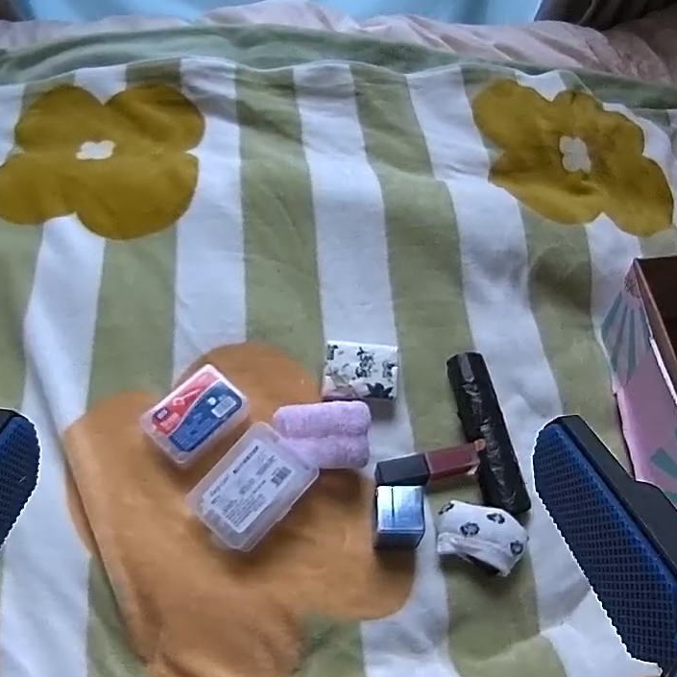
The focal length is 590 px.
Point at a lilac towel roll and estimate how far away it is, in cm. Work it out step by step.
Location: (327, 435)
Edge pixels: (321, 402), (321, 468)
Size in the image = 468 - 402 = 66 px
True size ≈ 5.0 cm
Distance from the camera = focal length × true size / size in the image = 590 × 5.0 / 66 = 44.7 cm
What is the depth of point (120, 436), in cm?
45.0
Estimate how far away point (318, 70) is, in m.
0.72
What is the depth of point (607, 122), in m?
0.67
